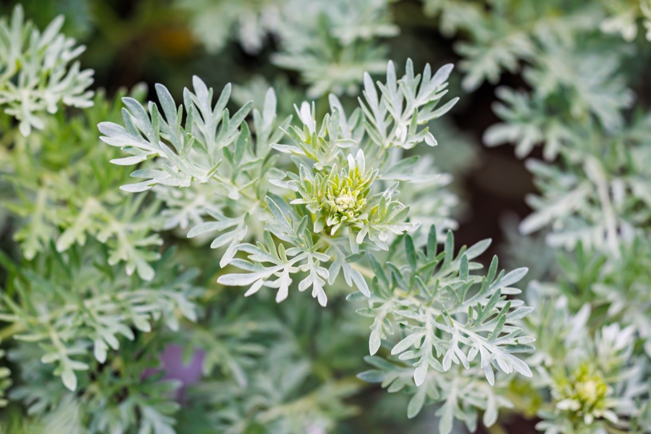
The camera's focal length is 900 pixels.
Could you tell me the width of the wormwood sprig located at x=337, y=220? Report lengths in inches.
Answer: 4.0 in
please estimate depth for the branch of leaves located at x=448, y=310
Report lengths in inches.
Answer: 12.5 in
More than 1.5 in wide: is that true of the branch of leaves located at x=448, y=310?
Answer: Yep
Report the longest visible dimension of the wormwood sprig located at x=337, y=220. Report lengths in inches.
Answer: 6.4 in
